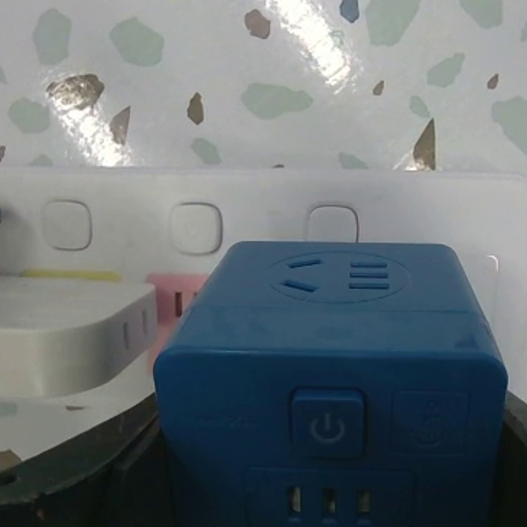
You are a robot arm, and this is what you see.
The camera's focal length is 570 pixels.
> With only a small cloth at hand, which would be easier to cover completely, the blue cube plug or the power button seen at 327,416? Answer in JSON.
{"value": "the power button"}
> Would recording the width of the power button seen at 327,416 in place of the width of the blue cube plug underestimate or overestimate the true width of the blue cube plug? Answer in JSON.
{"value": "underestimate"}
